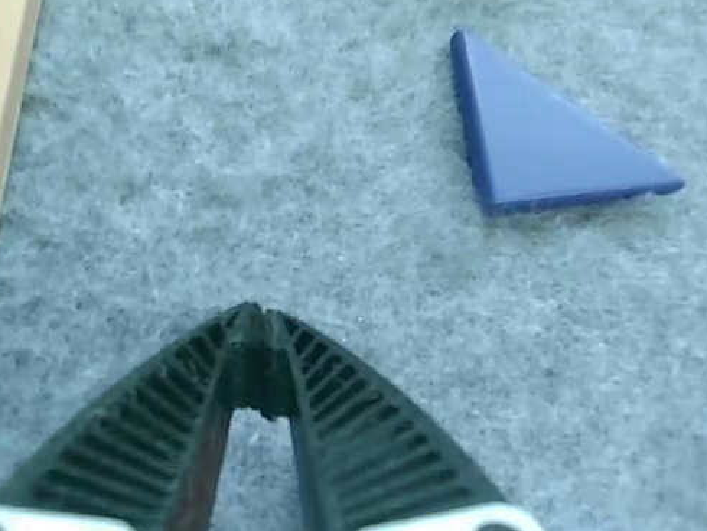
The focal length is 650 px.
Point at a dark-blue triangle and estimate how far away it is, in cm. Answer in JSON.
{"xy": [538, 150], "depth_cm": 15.4}
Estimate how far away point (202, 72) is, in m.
0.162
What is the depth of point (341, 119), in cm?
16.2
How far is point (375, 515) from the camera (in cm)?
7.9
